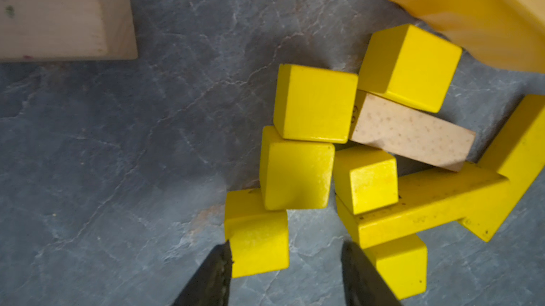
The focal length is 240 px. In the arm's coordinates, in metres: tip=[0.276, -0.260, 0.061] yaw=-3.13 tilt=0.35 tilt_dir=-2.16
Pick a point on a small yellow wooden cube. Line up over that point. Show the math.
Small yellow wooden cube: pixel (257, 236)
Going straight down, the gripper lands at: (273, 230)
Offset right in the image ≈ -0.007 m
Offset up in the image ≈ -0.002 m
Image right, in the arm's axes = (cos(yaw), sin(yaw)) = (cos(-3.13), sin(-3.13)) = (-1.000, -0.012)
Image up, in the arm's axes = (-sin(yaw), cos(yaw)) = (0.012, -1.000)
Move = offset right · image right + offset up · image up = -0.007 · (-1.000, -0.012) + (-0.002) · (0.012, -1.000) = (0.007, 0.002) m
Goal = tip + move = (0.276, -0.260) + (0.007, 0.002) = (0.283, -0.258) m
Distance to move = √(0.007² + 0.002²) = 0.007 m
Lined up before the move (within 0.02 m)? 0.007 < 0.02, so yes
